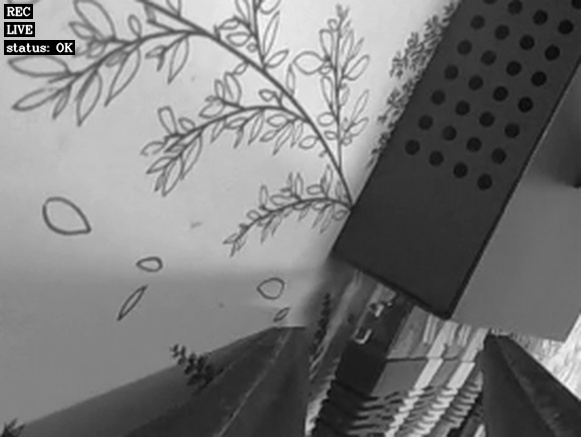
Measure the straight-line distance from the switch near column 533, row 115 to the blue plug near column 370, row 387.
The distance is about 5.7 cm.
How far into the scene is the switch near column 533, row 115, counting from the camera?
The camera is 13.9 cm from the switch near column 533, row 115.
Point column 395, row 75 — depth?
Close to 14.0 cm.
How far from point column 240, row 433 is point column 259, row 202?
Roughly 3.9 cm in a straight line.
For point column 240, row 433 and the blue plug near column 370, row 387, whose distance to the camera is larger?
That's the blue plug near column 370, row 387.
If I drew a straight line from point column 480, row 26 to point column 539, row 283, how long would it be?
Roughly 6.9 cm in a straight line.
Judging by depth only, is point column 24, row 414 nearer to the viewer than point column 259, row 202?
yes
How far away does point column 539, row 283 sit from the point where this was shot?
Estimated at 18.6 cm.
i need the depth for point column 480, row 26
It's 14.3 cm away.
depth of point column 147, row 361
Its depth is about 11.8 cm.
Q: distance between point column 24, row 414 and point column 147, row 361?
2.0 cm
